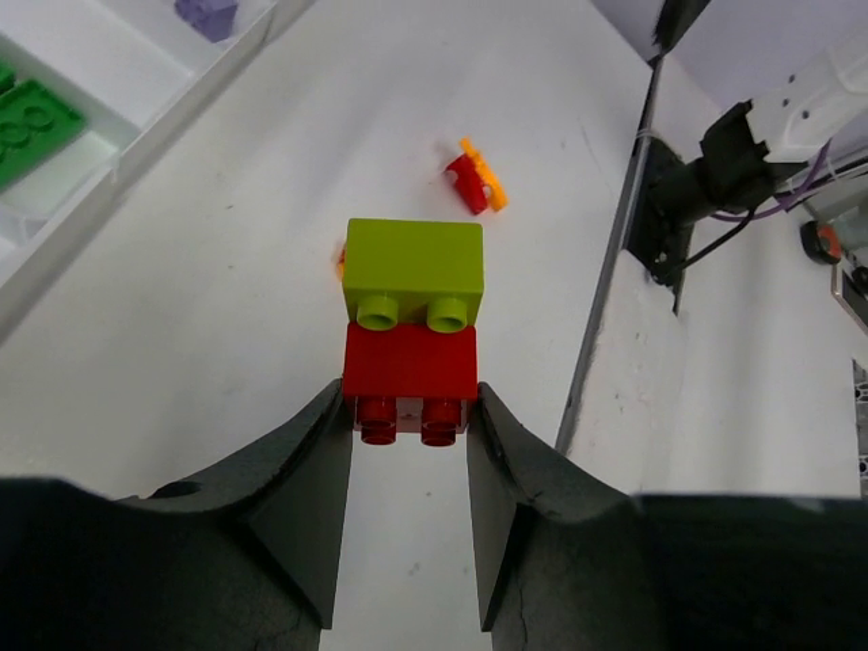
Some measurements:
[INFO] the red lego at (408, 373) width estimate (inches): 1.2
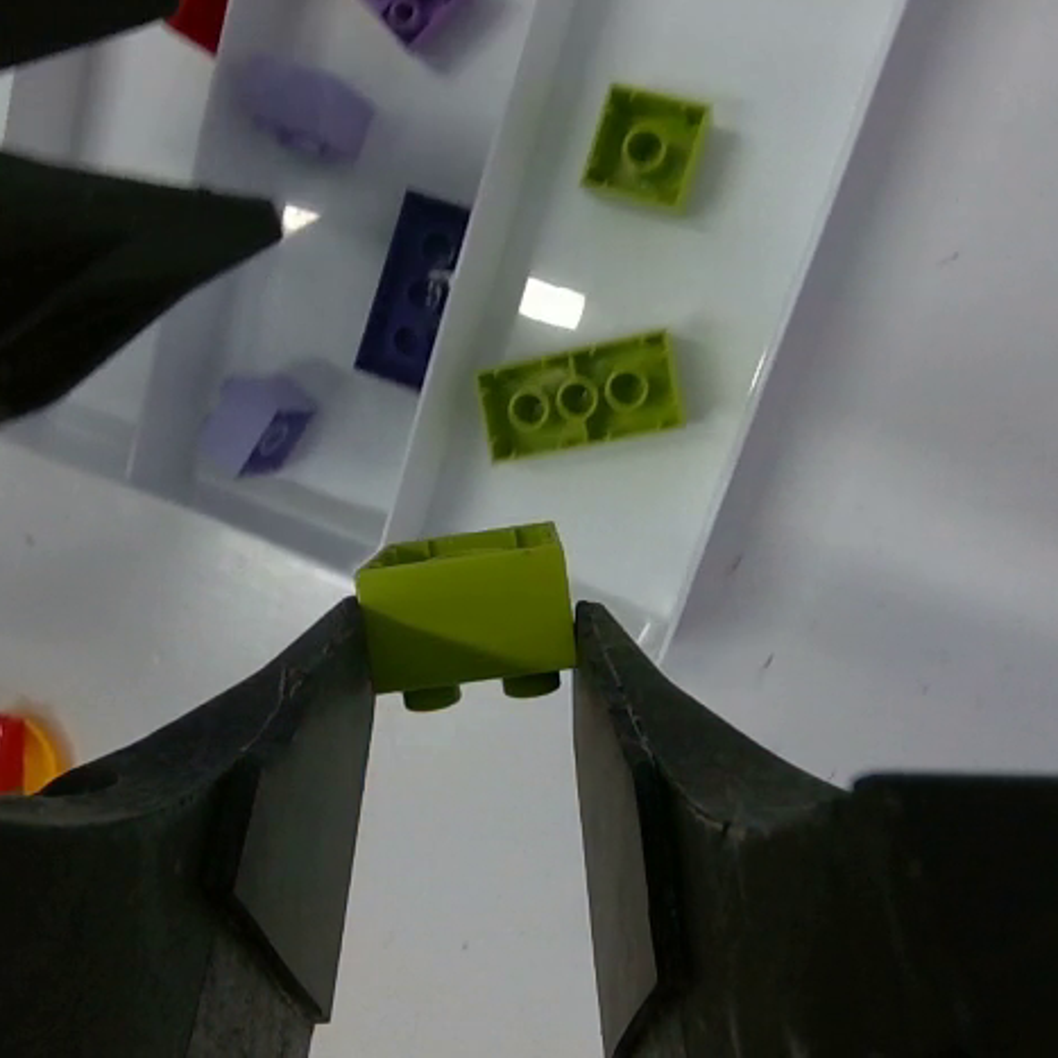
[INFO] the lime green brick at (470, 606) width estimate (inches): 1.2
